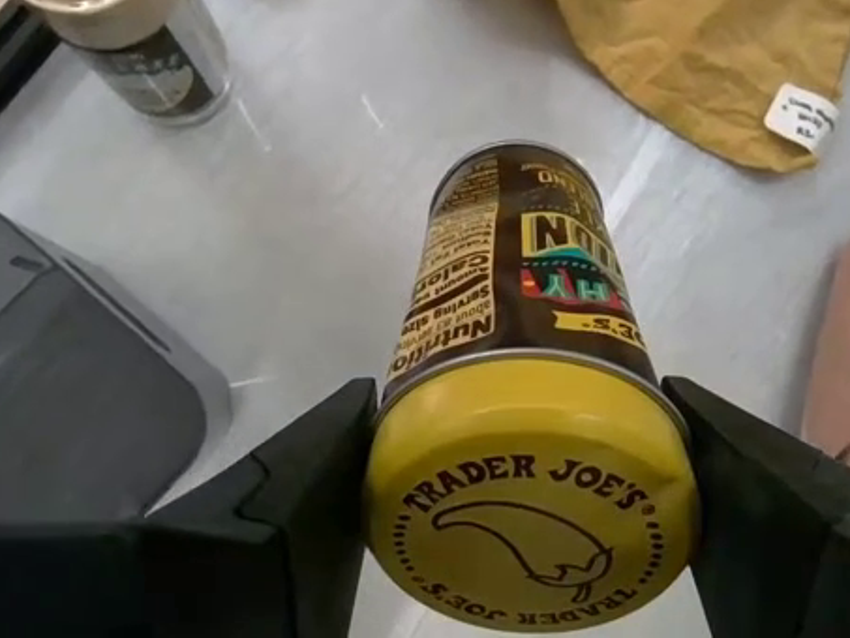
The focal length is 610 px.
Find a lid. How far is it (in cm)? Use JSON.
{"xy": [531, 488], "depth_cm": 7.7}
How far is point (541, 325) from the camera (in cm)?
8.5
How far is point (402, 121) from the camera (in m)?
0.334
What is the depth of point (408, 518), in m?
0.081
